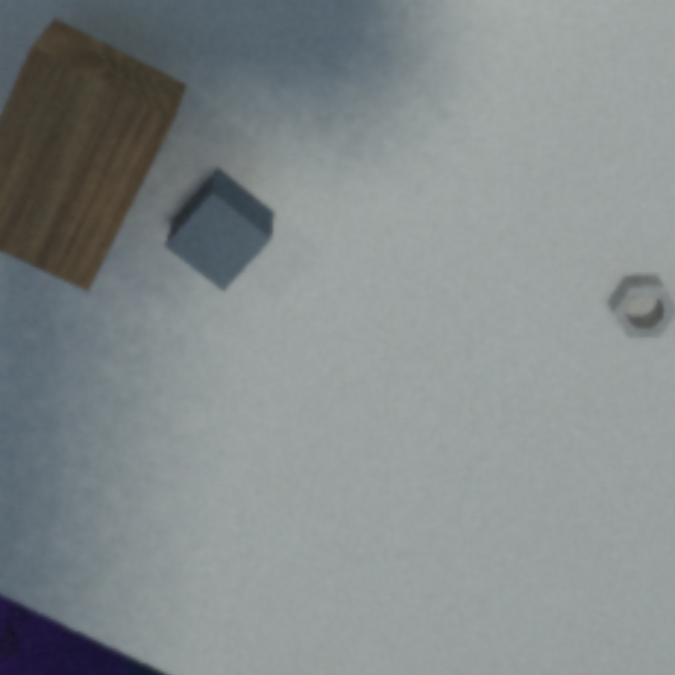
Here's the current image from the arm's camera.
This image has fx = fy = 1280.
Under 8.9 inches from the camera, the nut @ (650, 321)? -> no
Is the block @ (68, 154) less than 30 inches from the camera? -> yes
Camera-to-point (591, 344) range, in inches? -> 17.9
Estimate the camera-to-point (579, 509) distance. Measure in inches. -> 19.1
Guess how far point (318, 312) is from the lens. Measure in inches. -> 17.6
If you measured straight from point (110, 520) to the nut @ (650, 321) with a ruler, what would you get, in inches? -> 8.3
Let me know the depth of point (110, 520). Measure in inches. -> 19.1
